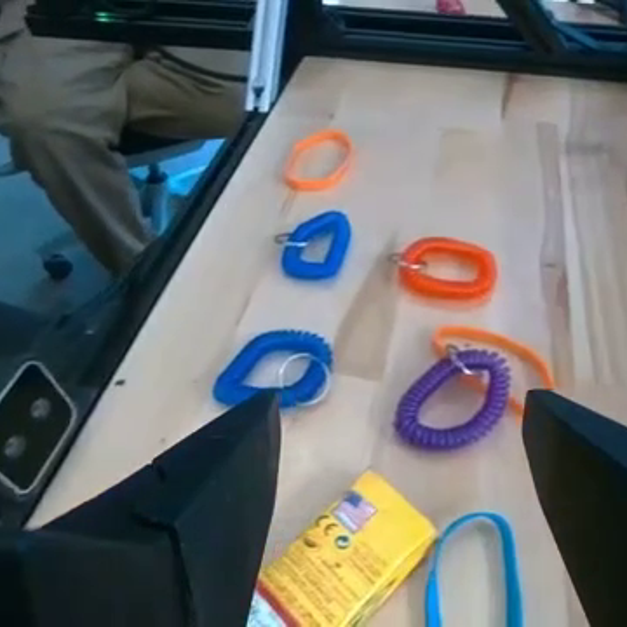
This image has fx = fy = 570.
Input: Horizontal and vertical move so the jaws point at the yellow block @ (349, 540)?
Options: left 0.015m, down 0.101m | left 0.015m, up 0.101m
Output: left 0.015m, down 0.101m
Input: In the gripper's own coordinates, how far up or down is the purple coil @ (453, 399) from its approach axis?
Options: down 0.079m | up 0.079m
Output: down 0.079m
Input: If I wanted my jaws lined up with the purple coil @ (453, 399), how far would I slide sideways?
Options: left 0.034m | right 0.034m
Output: right 0.034m
